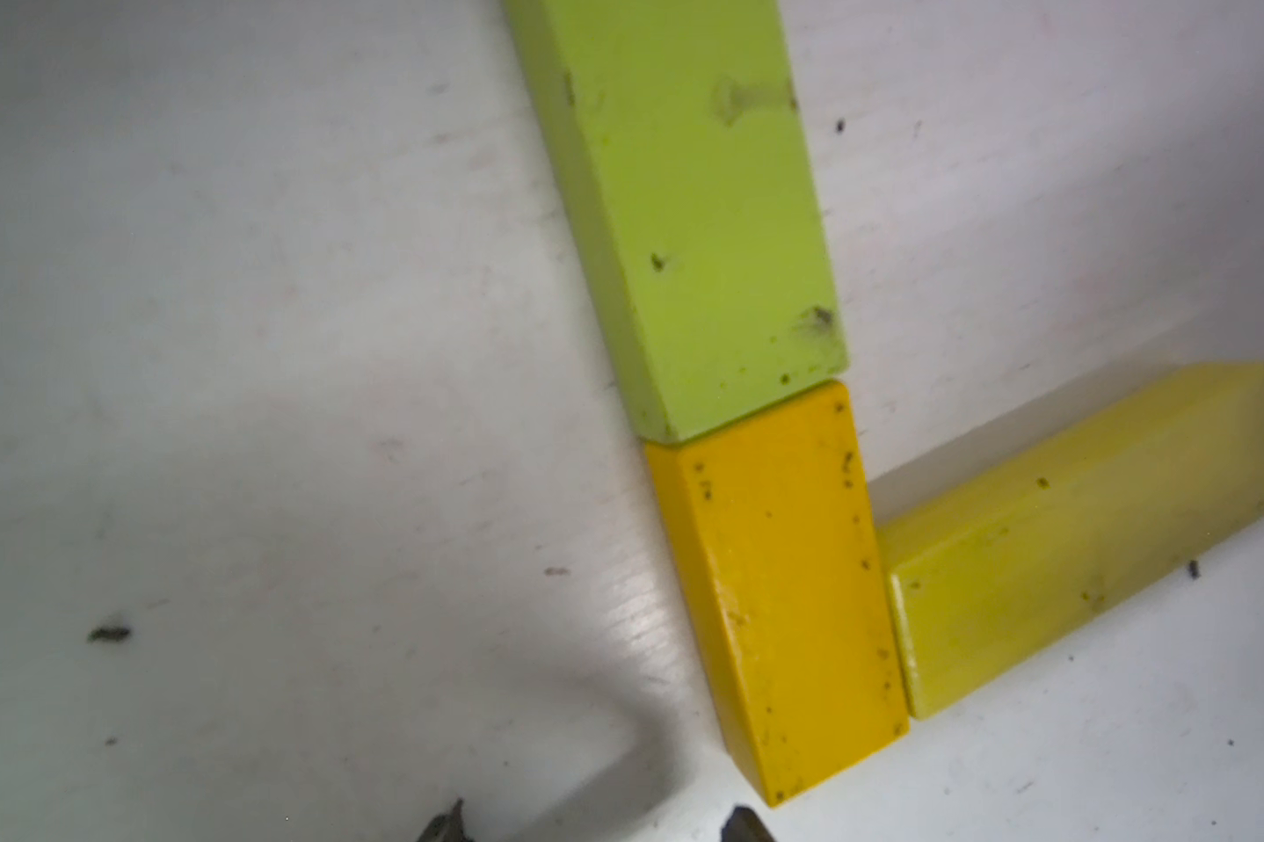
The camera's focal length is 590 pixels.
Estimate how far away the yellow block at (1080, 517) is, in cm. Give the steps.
Real size ≈ 3.1 cm
Opposite edges: (1041, 443), (1123, 598)
Apparent size = √((1123 − 1041)² + (598 − 443)²) = 175 px
Distance from the camera = focal length × real size ÷ apparent size = 590 × 3.1 ÷ 175 = 10.5 cm
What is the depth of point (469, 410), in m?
0.085
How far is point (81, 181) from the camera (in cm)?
6.9
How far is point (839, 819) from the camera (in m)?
0.119
